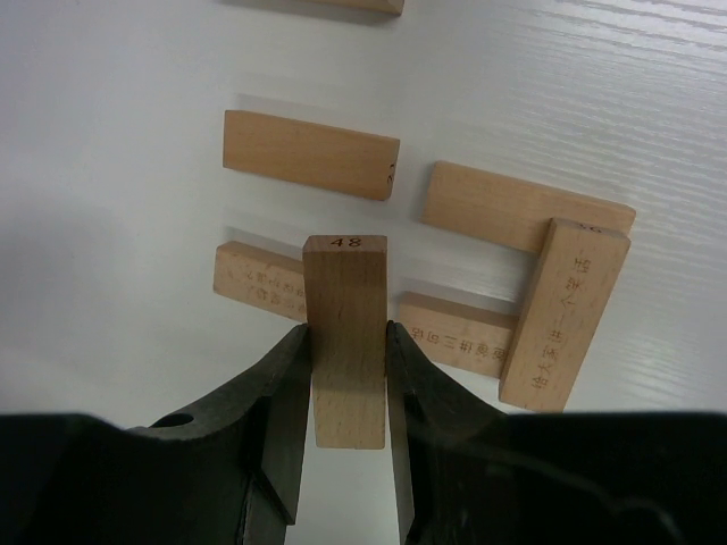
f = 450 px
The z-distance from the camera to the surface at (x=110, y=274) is 25.7 cm.
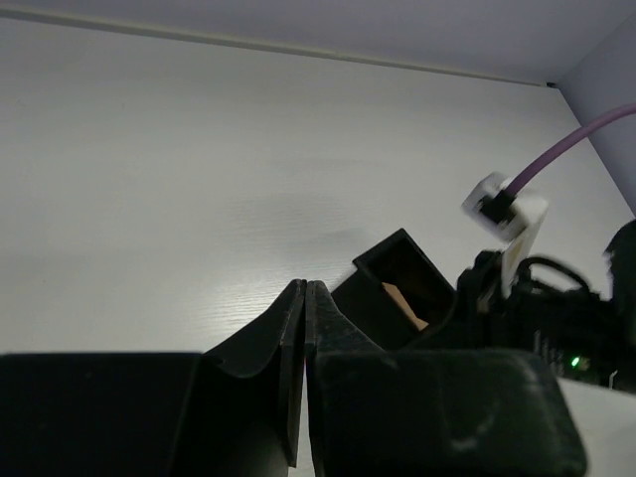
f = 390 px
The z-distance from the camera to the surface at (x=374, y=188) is 54.1 cm.
